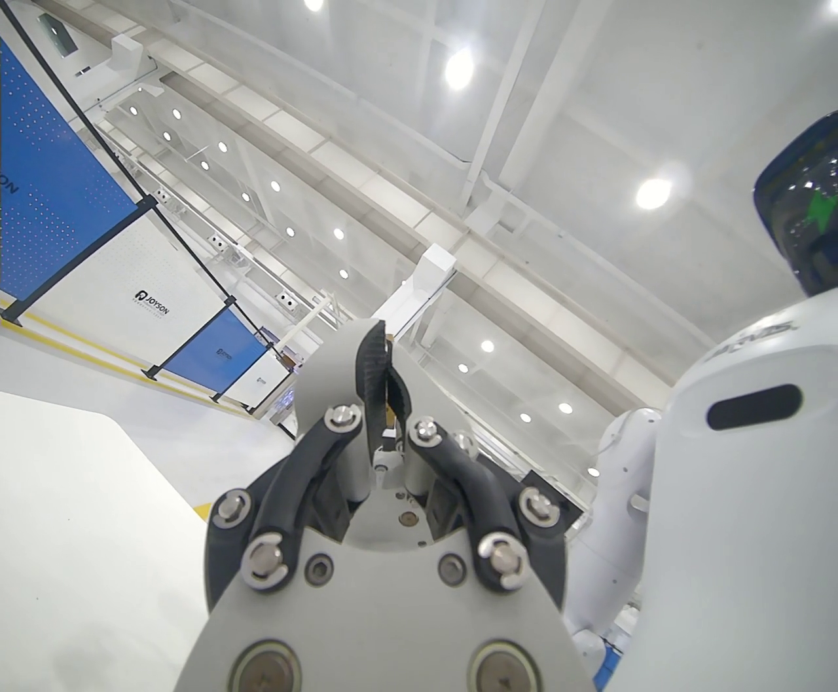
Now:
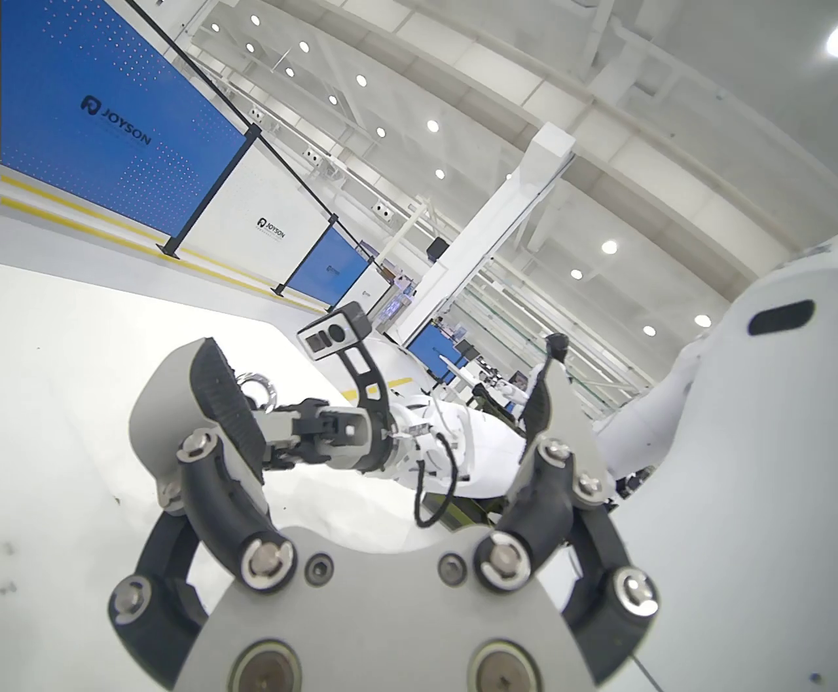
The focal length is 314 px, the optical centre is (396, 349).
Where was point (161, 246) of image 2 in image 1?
[2, 310]
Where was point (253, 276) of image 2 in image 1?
[119, 354]
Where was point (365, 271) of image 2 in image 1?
[262, 357]
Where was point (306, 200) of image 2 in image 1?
[202, 280]
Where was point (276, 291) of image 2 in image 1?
[148, 373]
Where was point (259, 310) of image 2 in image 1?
[116, 398]
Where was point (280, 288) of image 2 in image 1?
[154, 370]
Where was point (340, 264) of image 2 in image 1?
[233, 348]
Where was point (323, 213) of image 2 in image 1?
[219, 294]
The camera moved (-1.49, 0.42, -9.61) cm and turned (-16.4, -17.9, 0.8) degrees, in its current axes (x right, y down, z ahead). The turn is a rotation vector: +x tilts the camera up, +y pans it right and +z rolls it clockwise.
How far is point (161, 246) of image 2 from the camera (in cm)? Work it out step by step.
Same point in image 1: (2, 310)
Lens distortion: too large to triangulate
Depth ≈ 224.8 cm
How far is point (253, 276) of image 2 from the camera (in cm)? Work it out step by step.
Same point in image 1: (119, 354)
Lens distortion: too large to triangulate
Depth ≈ 325.6 cm
